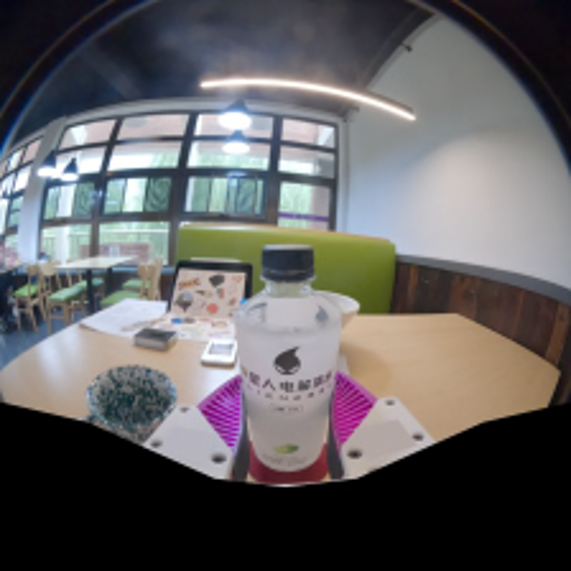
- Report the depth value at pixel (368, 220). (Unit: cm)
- 226.6 cm
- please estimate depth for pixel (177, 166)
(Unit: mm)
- 2559 mm
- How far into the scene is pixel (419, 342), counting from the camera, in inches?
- 19.4 in
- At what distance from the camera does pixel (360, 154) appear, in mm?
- 2335 mm
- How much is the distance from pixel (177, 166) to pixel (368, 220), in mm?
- 2654 mm
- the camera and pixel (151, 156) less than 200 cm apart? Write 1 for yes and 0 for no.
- 0
